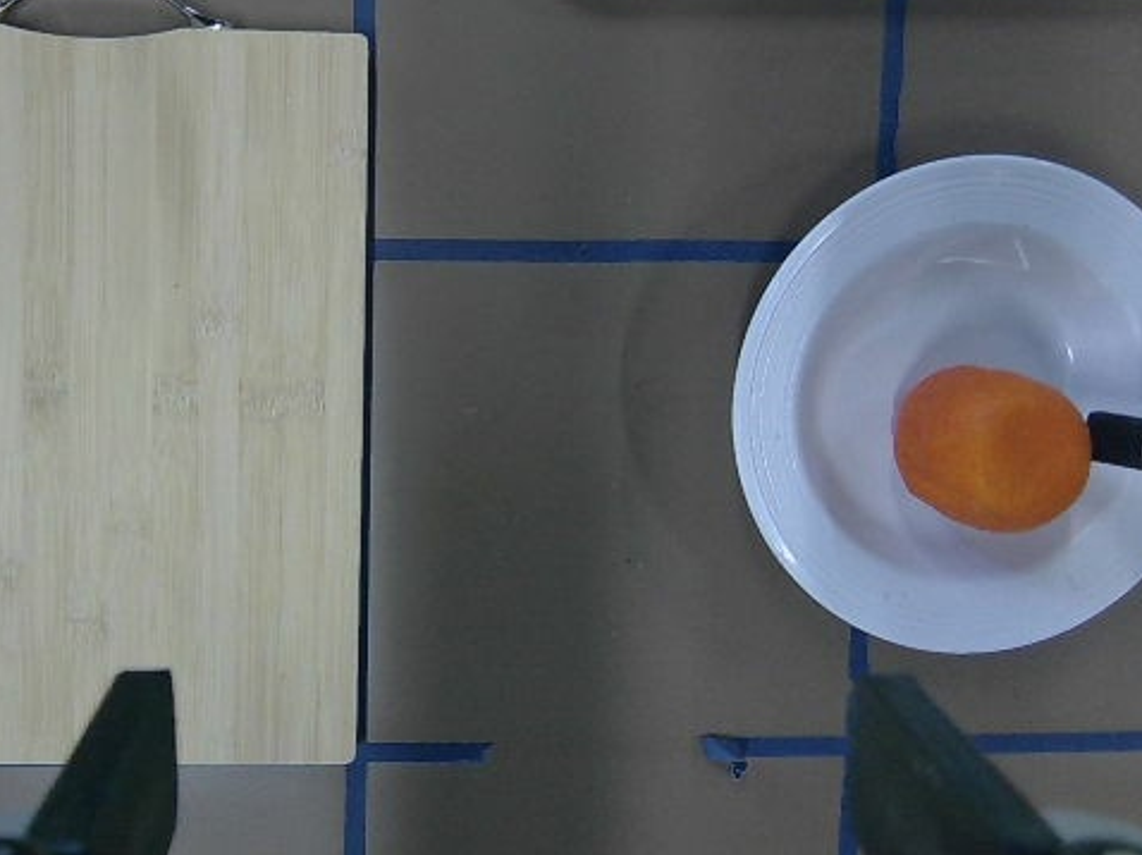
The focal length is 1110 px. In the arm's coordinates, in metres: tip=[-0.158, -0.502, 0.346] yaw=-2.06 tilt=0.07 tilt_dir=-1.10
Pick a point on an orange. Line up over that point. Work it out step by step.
Orange: at (992, 450)
Spot straight below the gripper: (410, 406)
Error right in the image ≈ 0.237 m
Error up in the image ≈ -0.015 m
Image right, in the arm's axes = (cos(yaw), sin(yaw)) = (cos(-2.06), sin(-2.06)) = (-0.470, -0.883)
Image up, in the arm's axes = (-sin(yaw), cos(yaw)) = (0.883, -0.470)
Move = error right × image right + error up × image up = 0.237 × (-0.470, -0.883) + (-0.015) × (0.883, -0.470) = (-0.125, -0.202) m
Target = tip + move = (-0.158, -0.502) + (-0.125, -0.202) = (-0.283, -0.704) m
Length of the move = √((-0.125)² + (-0.202)²) = 0.238 m
Already lined up (within 0.02 m)? 0.238 ≥ 0.02, so no
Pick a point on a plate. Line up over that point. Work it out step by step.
Plate: at (999, 261)
Spot straight below the gripper: (410, 406)
Error right in the image ≈ 0.268 m
Error up in the image ≈ 0.061 m
Image right, in the arm's axes = (cos(yaw), sin(yaw)) = (cos(-2.06), sin(-2.06)) = (-0.470, -0.883)
Image up, in the arm's axes = (-sin(yaw), cos(yaw)) = (0.883, -0.470)
Move = error right × image right + error up × image up = 0.268 × (-0.470, -0.883) + 0.061 × (0.883, -0.470) = (-0.072, -0.265) m
Target = tip + move = (-0.158, -0.502) + (-0.072, -0.265) = (-0.230, -0.767) m
Length of the move = √((-0.072)² + (-0.265)²) = 0.275 m
Already lined up (within 0.02 m)? 0.275 ≥ 0.02, so no
